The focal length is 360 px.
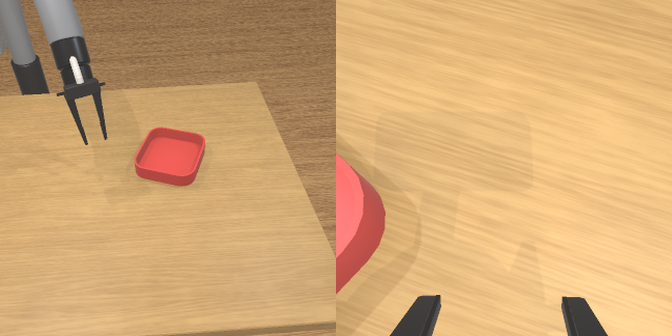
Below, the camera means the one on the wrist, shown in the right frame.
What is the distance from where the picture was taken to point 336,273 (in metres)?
0.171

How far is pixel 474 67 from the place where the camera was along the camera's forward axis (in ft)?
0.769

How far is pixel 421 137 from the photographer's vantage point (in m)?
0.217

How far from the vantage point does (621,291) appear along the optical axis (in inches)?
7.21

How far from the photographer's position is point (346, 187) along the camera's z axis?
20.3 cm

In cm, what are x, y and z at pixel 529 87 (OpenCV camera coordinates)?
(1.5, -5.0, 22.8)

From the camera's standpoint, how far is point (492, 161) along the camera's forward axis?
21.1 cm

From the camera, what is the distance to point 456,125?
220 millimetres

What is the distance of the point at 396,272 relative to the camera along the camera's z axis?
0.189 metres

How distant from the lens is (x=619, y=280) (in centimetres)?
18.5
